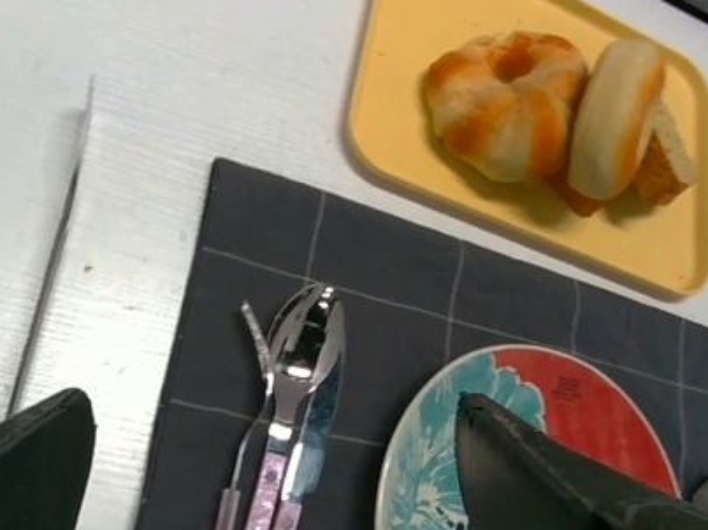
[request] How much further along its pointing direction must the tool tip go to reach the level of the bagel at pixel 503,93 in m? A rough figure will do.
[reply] 0.31 meters
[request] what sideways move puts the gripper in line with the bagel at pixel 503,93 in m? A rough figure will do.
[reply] Right: 0.13 meters
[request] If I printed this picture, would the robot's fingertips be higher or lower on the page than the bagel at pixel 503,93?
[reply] Lower
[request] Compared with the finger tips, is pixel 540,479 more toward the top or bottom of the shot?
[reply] Bottom
